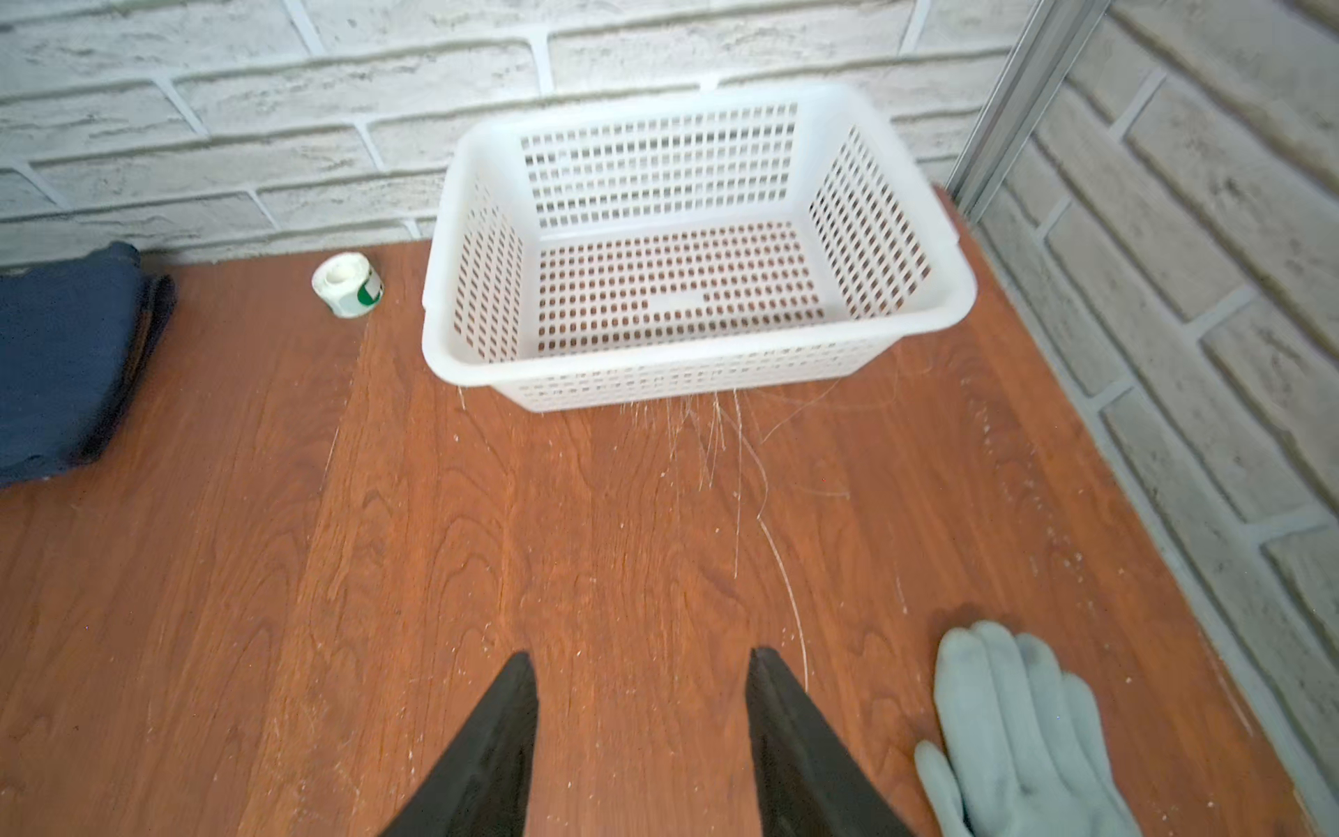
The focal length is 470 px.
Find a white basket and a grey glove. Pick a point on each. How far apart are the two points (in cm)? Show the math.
White basket: at (690, 353), depth ≈ 27.8 cm
Grey glove: at (1015, 723), depth ≈ 25.6 cm
Difference in the image plane ≈ 26.1 cm
Depth difference = 27.8 - 25.6 = 2.2 cm
Distance = sqrt(difference in the image plane^2 + depth difference^2) = sqrt(26.1^2 + 2.2^2) = 26.2 cm
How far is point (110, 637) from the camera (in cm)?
32.2
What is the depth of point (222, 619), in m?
0.323
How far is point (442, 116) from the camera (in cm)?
41.8
